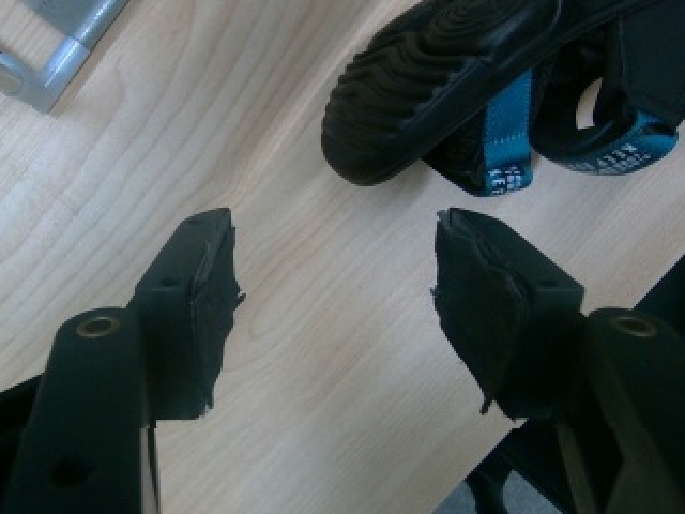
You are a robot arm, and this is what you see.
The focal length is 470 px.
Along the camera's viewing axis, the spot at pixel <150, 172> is 21 cm out.
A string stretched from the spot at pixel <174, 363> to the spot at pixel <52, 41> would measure 19 cm.
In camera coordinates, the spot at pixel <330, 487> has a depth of 23 cm.
